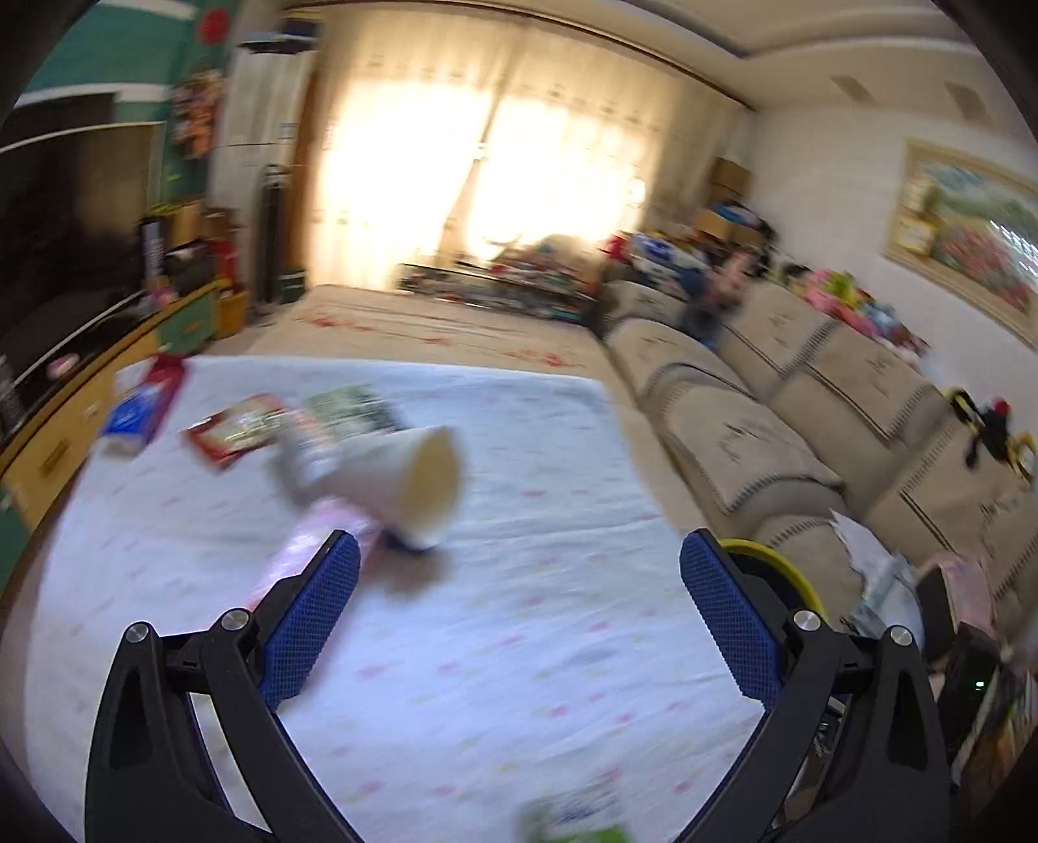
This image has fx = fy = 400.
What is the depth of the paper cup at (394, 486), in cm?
24.7
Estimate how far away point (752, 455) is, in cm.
107.7
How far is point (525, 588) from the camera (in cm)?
28.0
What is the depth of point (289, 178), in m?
1.705
